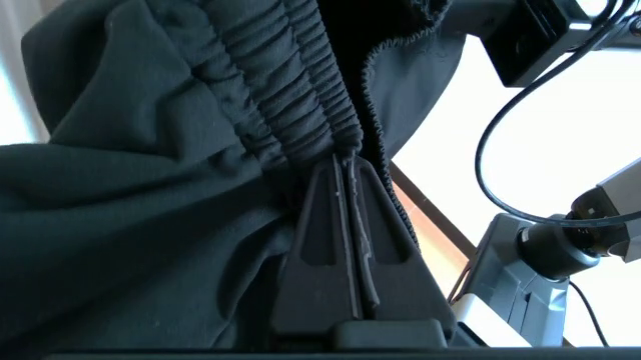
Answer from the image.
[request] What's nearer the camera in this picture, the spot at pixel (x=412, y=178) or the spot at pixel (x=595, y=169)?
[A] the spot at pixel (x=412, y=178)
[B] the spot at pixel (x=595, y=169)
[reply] B
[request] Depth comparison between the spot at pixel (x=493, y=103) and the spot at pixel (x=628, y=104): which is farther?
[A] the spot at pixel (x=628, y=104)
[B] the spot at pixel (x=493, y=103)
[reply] B
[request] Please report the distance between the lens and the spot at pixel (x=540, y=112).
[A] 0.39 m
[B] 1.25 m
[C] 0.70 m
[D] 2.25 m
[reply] B
